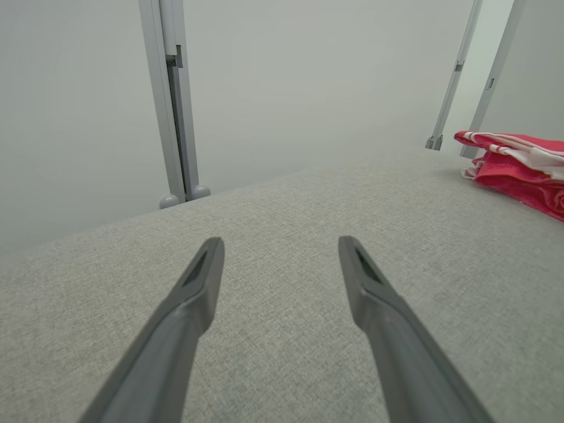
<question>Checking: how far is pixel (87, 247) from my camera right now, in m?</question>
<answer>0.228</answer>
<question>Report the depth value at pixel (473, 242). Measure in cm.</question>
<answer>24.6</answer>
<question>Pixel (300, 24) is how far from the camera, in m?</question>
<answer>0.609</answer>
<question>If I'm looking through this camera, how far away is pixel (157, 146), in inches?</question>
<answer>20.9</answer>
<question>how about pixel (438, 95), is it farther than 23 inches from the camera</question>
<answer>yes</answer>
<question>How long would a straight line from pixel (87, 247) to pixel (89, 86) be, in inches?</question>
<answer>12.7</answer>
